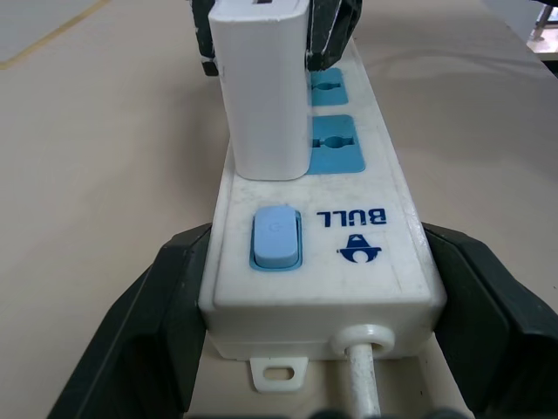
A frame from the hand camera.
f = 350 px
how far apart the spot at pixel (465, 257) and the spot at pixel (25, 73)
Use centimetres. Just the number.
26.8
how far apart the spot at pixel (384, 179) and the spot at pixel (119, 195)
Use centimetres. Just the number.
10.4
how far apart the spot at pixel (156, 339) and the spot at pixel (392, 58)
Use centimetres. Just the number.
21.1
Would you say the spot at pixel (384, 179) or the spot at pixel (156, 339) is farther from the camera?
spot at pixel (384, 179)
How far away from the viewer does the spot at pixel (25, 73) sit? Use centimetres. Just the number.
21.8
